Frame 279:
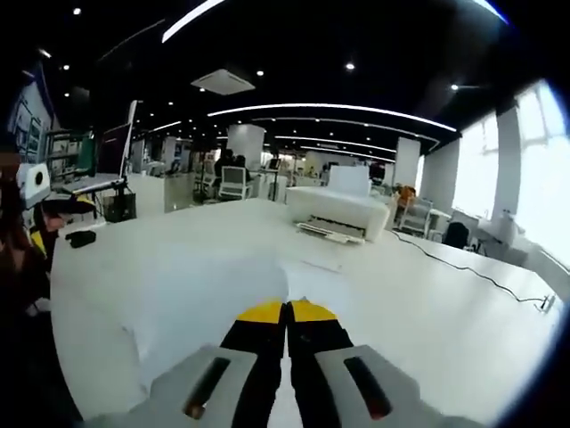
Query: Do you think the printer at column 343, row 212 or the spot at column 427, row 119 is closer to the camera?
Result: Looks like the printer at column 343, row 212.
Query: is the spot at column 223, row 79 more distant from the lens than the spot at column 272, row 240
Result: yes
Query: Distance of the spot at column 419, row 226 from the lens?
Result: The depth is 98.6 inches.
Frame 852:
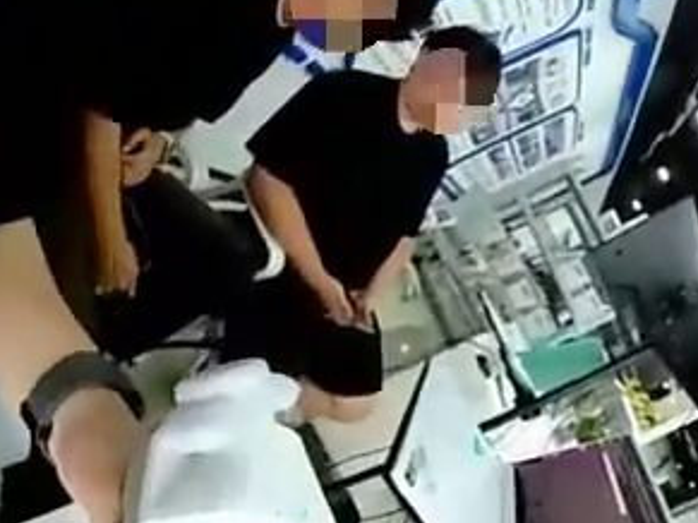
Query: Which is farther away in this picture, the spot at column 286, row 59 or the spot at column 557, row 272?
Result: the spot at column 557, row 272
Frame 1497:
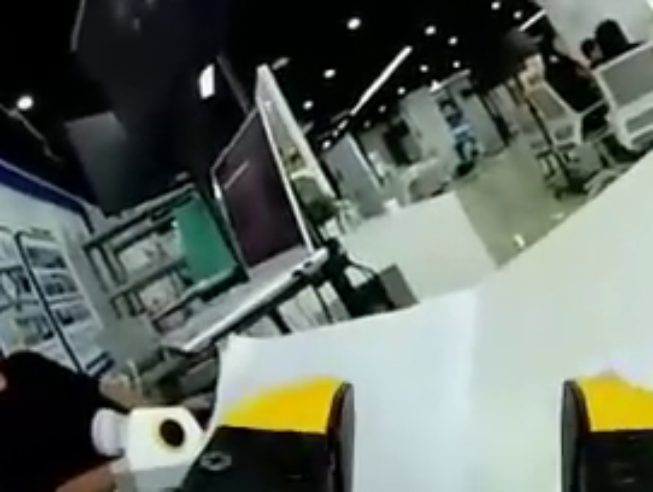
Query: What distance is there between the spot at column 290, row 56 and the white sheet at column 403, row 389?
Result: Approximately 198.7 inches.
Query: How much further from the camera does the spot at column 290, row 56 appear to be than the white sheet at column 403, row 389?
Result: Something like 182.2 inches.
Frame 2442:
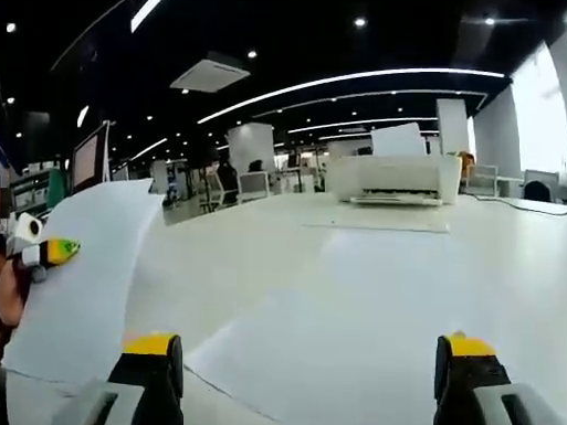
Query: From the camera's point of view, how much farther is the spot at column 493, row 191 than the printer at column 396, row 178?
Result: 54.4 inches behind.
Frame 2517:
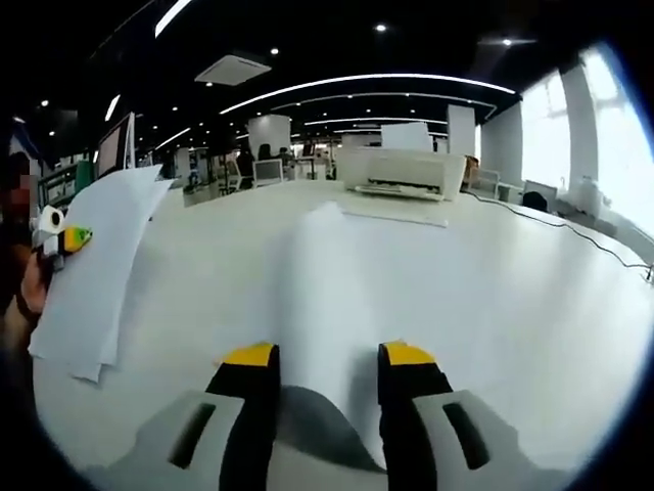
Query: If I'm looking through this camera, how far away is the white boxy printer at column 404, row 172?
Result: 25.0 inches or so.
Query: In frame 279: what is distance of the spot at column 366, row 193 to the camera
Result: 35.3 inches or so.
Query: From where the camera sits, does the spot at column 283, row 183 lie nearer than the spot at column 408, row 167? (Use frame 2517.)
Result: no
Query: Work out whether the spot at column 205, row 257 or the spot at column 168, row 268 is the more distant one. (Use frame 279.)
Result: I'd go with the spot at column 205, row 257.
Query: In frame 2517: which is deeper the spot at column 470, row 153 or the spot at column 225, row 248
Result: The spot at column 470, row 153 is further away.
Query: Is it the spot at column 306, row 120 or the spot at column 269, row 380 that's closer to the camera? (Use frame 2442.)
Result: the spot at column 269, row 380
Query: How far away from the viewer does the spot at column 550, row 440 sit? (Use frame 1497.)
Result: Around 11.5 inches.
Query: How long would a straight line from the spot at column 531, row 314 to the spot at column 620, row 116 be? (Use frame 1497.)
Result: I get 107.4 inches.
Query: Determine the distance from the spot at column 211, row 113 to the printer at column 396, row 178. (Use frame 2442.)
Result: ~198.4 inches
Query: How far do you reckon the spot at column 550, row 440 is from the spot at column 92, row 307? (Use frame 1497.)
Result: Around 181.6 inches.
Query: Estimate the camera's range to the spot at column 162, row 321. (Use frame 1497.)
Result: Depth: 194.6 inches.
